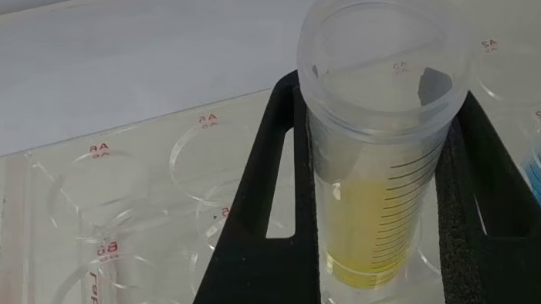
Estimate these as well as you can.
### Can you tell how far the white paper sheet at 107,52 is from the camera?
30 cm

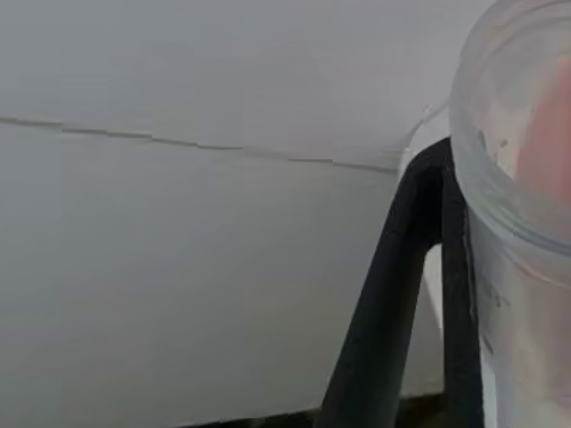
### Can you tell how far the spot at 357,140 is from the camera?
48 cm

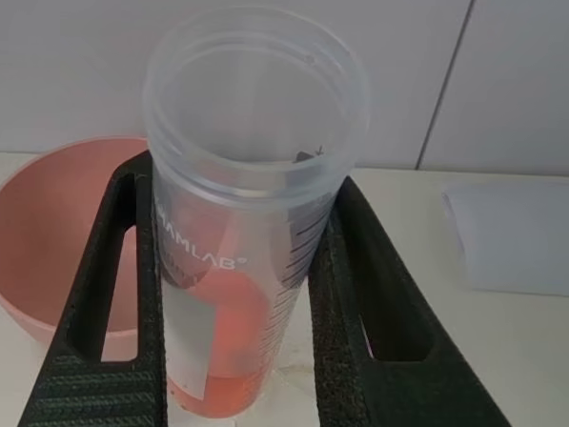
### Can you tell how far the spot at 83,418 is from the camera?
7 cm

